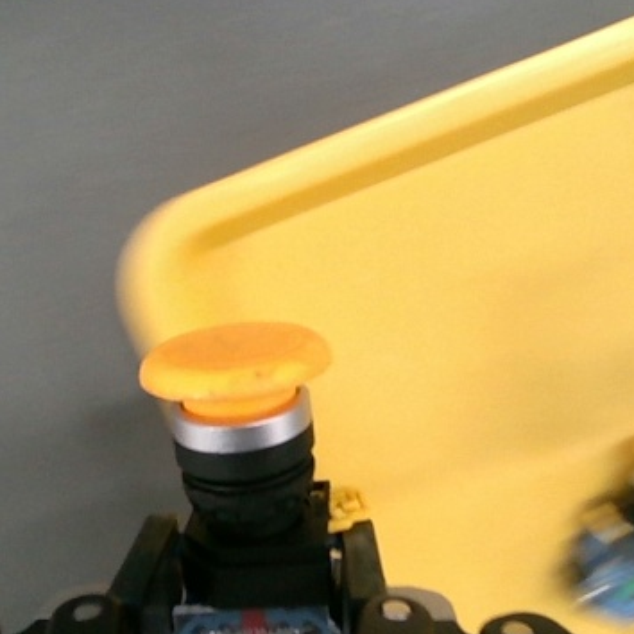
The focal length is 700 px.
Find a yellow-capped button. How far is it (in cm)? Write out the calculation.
Pixel: (231, 373)
Edges: (140, 373), (319, 373)
Size in pixels = 319 - 140 = 179 px
True size: about 3.6 cm
Depth = focal length * true size / size in pixels = 700 * 3.6 / 179 = 14.1 cm
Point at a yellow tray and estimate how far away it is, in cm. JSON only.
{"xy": [584, 248], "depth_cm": 28.6}
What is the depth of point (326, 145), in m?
0.252
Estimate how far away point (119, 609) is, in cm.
12.0
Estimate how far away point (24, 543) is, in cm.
31.6
